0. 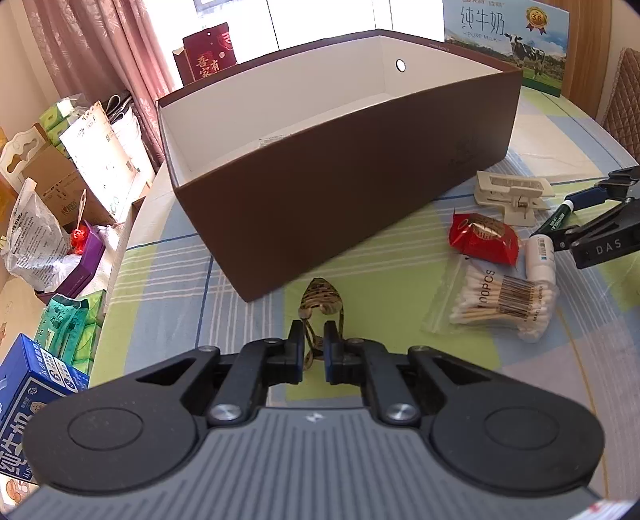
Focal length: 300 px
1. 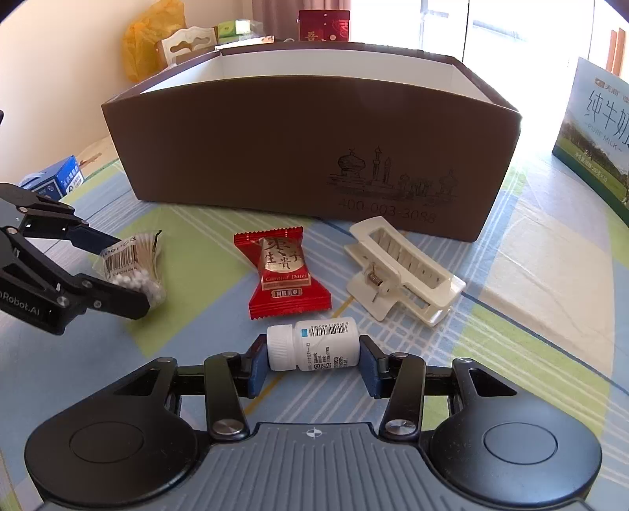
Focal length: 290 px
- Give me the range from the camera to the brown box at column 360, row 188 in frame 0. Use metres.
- 0.204 meters or so.
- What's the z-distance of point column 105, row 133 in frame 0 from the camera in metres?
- It's 0.928 meters away.
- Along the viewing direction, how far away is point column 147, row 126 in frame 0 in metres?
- Roughly 1.292 meters from the viewpoint.
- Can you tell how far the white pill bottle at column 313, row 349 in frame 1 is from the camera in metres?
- That's 0.118 meters.
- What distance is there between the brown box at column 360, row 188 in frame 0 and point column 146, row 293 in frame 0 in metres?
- Roughly 0.219 meters.
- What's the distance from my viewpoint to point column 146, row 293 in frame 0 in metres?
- 0.253 meters or so.
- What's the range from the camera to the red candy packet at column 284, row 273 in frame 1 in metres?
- 0.163 meters from the camera.
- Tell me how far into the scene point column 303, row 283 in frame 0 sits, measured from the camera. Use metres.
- It's roughly 0.231 meters from the lens.
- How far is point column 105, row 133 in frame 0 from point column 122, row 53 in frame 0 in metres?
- I get 0.480 meters.
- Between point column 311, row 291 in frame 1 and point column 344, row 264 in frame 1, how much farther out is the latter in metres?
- The gap is 0.029 meters.
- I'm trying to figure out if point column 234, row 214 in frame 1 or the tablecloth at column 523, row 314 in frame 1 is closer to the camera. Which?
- Closer: the tablecloth at column 523, row 314 in frame 1
